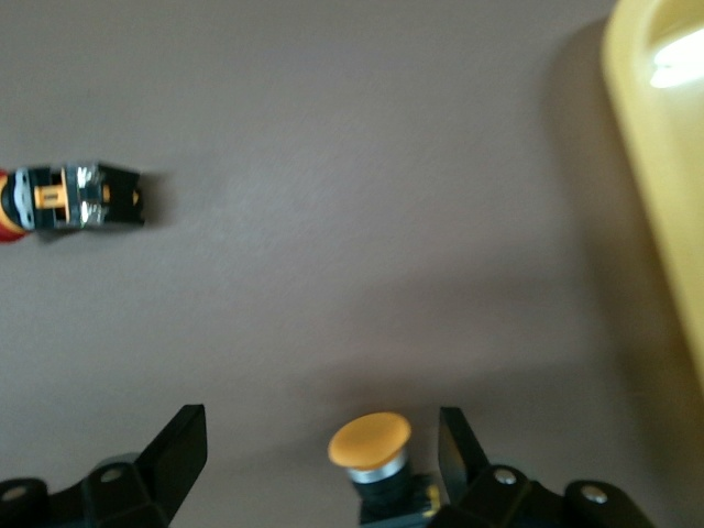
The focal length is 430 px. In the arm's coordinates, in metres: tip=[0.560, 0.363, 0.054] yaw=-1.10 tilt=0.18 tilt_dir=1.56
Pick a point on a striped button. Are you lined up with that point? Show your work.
Striped button: at (66, 198)
Spot straight below the gripper: (350, 377)
Gap right in the picture ≈ -0.125 m
Gap up in the picture ≈ 0.093 m
Picture right, in the arm's axes = (cos(yaw), sin(yaw)) = (cos(-1.10), sin(-1.10)) = (0.454, -0.891)
Picture up, in the arm's axes = (-sin(yaw), cos(yaw)) = (0.891, 0.454)
Move = gap right × picture right + gap up × picture up = -0.125 × (0.454, -0.891) + 0.093 × (0.891, 0.454) = (0.026, 0.154) m
New position = tip + move = (0.560, 0.363) + (0.026, 0.154) = (0.586, 0.517) m
Length of the move = √(0.026² + 0.154²) = 0.156 m
Lined up (within 0.02 m)? 0.156 ≥ 0.02, so no
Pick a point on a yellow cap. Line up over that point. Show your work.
Yellow cap: at (371, 440)
Spot straight below the gripper: (350, 377)
Gap right in the picture ≈ 0.013 m
Gap up in the picture ≈ -0.023 m
Picture right, in the arm's axes = (cos(yaw), sin(yaw)) = (cos(-1.10), sin(-1.10)) = (0.454, -0.891)
Picture up, in the arm's axes = (-sin(yaw), cos(yaw)) = (0.891, 0.454)
Move = gap right × picture right + gap up × picture up = 0.013 × (0.454, -0.891) + (-0.023) × (0.891, 0.454) = (-0.015, -0.022) m
New position = tip + move = (0.560, 0.363) + (-0.015, -0.022) = (0.545, 0.341) m
Length of the move = √((-0.015)² + (-0.022)²) = 0.027 m
Already lined up (within 0.02 m)? 0.027 ≥ 0.02, so no
